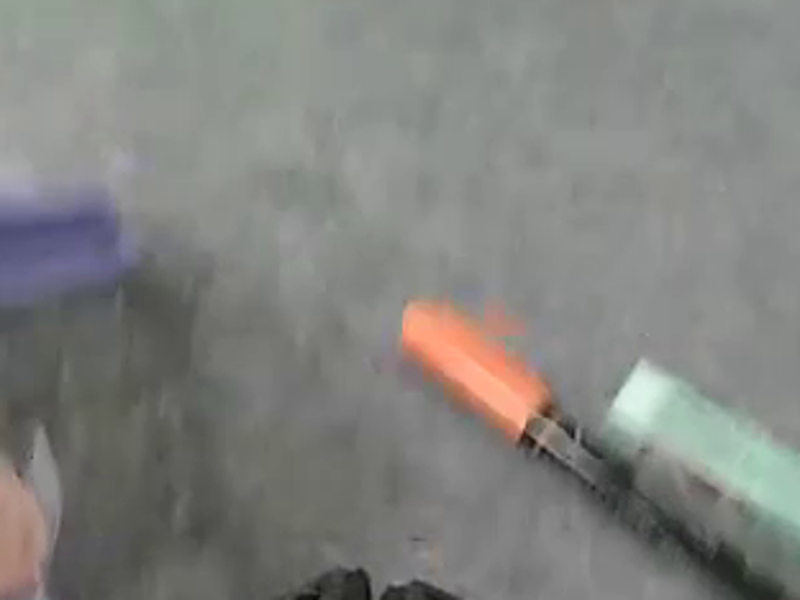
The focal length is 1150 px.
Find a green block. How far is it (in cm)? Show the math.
Pixel: (793, 498)
Edge pixels: (714, 500), (759, 425)
Size in the image = √((759 − 714)² + (500 − 425)²) = 87 px
Physical size ≈ 2.1 cm
Distance from the camera = focal length × physical size / size in the image = 1150 × 2.1 / 87 = 27.8 cm
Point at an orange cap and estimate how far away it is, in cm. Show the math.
Pixel: (447, 339)
Edge pixels: (406, 309), (533, 416)
Size in the image = √((533 − 406)² + (416 − 309)²) = 166 px
Physical size ≈ 4.2 cm
Distance from the camera = focal length × physical size / size in the image = 1150 × 4.2 / 166 = 29.1 cm
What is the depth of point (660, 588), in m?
0.264
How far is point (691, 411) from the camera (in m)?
0.273
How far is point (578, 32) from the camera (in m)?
0.356
